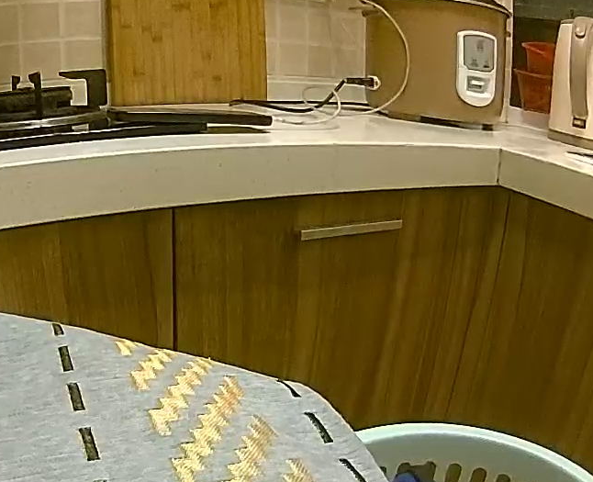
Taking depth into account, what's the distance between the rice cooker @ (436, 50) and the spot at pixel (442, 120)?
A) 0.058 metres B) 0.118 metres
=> B
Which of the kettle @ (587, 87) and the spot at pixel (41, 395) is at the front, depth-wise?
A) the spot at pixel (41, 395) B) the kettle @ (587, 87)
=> A
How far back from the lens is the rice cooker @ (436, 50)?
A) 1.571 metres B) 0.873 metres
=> B
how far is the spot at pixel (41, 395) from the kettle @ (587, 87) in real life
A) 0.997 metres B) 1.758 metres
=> A
